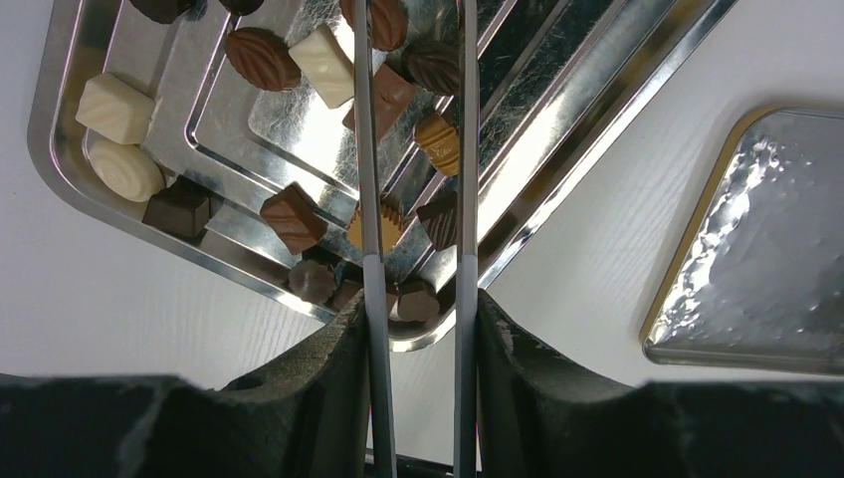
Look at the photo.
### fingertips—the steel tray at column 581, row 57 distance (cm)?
15.2 cm from the fingertips.

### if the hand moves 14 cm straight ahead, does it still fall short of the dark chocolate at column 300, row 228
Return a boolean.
false

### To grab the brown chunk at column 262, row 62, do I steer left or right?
I'm going with left.

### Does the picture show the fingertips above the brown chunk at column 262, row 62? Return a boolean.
False.

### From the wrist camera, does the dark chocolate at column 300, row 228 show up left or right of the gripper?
Pretty sure it's left.

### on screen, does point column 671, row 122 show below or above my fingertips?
Point column 671, row 122 appears above the fingertips in the picture.

